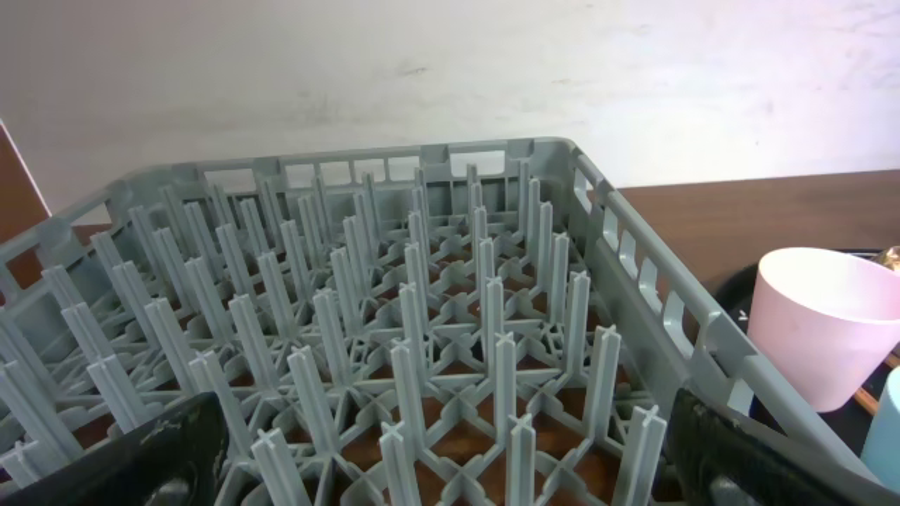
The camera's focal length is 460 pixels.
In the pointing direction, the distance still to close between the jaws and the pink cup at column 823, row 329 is 13 centimeters.
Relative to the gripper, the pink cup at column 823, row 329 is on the right.
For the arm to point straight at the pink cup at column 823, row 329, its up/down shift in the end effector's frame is 7 centimeters down.
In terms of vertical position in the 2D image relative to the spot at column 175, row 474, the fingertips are further up.
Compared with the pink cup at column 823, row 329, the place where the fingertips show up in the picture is lower.
